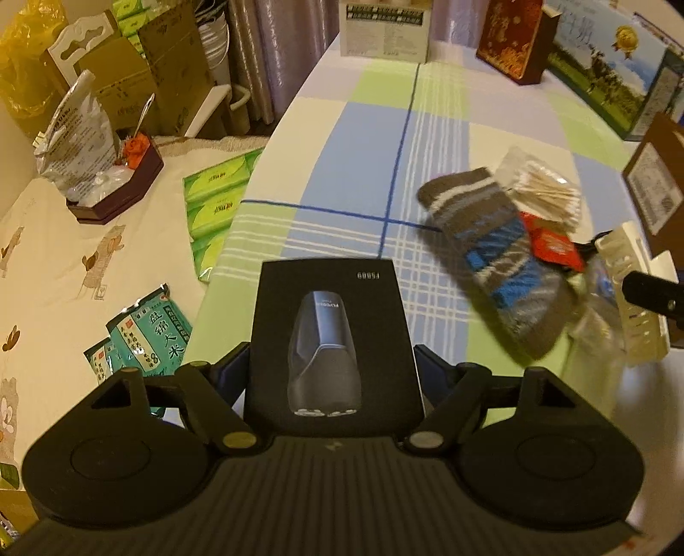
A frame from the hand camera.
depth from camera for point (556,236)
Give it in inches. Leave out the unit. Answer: 8.2
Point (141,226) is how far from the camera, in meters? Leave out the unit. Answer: 0.633
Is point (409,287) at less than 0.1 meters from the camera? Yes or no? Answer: No
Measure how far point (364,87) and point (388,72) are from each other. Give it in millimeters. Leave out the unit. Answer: 64
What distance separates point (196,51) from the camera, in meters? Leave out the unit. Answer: 0.869
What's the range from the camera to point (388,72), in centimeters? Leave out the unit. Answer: 38.5
